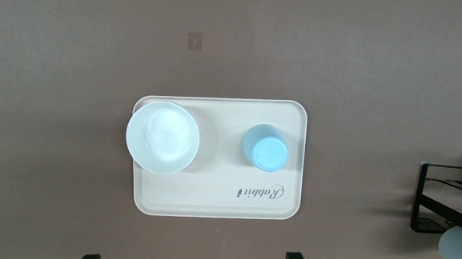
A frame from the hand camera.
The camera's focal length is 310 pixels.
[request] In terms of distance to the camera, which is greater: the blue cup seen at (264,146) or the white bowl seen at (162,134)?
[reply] The white bowl is further.
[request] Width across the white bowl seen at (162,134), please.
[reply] roughly 11.8 centimeters
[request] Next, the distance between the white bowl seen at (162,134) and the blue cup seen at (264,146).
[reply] That's roughly 18.2 centimeters.
